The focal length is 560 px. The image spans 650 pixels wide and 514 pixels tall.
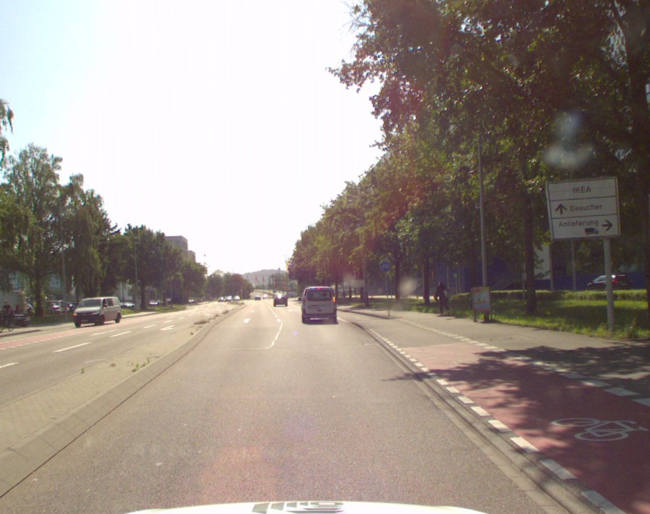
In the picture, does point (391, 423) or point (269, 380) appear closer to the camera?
point (391, 423)

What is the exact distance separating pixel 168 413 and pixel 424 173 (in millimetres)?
33749

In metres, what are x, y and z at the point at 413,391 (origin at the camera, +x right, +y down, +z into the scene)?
(1.30, 1.99, 8.32)

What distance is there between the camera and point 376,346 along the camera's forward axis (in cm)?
1512

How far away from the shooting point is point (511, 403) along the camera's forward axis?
7060 millimetres

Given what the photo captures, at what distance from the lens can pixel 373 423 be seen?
6.32m

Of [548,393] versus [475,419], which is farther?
[548,393]

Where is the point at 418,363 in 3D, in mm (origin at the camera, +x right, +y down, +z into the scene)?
(1843, 2132, 11297)

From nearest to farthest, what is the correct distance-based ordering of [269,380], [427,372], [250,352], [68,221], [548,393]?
[548,393] < [269,380] < [427,372] < [250,352] < [68,221]

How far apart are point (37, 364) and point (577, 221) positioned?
13.3 m

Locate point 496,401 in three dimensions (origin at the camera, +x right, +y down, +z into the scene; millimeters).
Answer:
(2210, 1859, 7328)

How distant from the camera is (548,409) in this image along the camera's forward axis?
6.66 meters

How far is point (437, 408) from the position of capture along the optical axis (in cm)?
717

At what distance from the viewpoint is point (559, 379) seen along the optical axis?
8.49 m

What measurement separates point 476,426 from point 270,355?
7872mm

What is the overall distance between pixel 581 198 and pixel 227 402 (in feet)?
32.9

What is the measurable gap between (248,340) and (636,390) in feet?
39.3

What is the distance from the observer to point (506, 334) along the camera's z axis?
15.2 meters

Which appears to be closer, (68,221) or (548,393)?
(548,393)

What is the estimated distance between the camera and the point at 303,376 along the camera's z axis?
32.2 feet

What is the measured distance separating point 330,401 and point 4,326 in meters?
31.3

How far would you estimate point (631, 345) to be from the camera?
11.3 meters

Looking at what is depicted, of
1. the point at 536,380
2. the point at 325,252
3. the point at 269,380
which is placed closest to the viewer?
the point at 536,380
